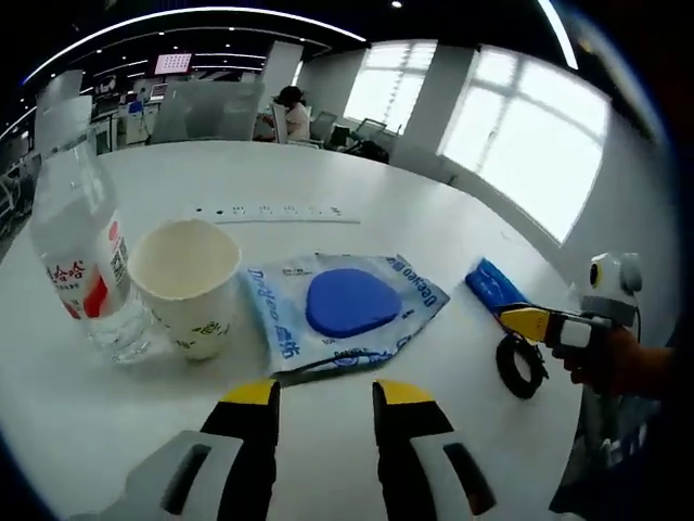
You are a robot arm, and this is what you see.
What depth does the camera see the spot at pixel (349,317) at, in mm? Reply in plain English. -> From the viewpoint of this photo, the spot at pixel (349,317) is 198mm away.
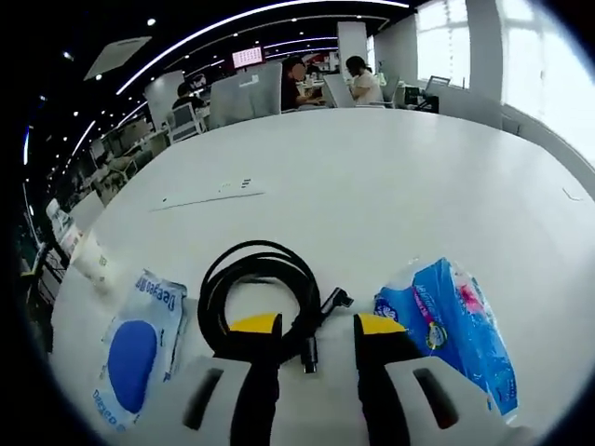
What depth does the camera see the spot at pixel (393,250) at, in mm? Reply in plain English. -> From the viewpoint of this photo, the spot at pixel (393,250) is 177mm away.
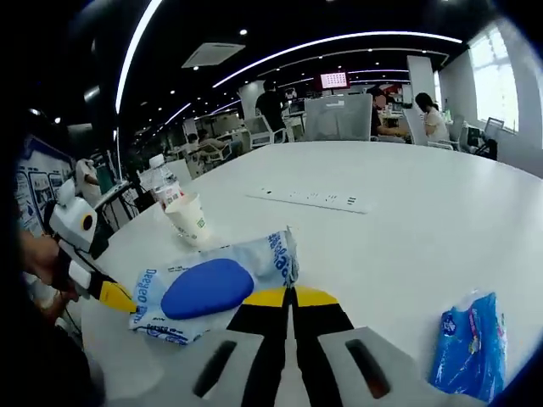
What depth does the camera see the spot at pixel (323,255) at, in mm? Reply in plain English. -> From the viewpoint of this photo, the spot at pixel (323,255) is 235mm away.
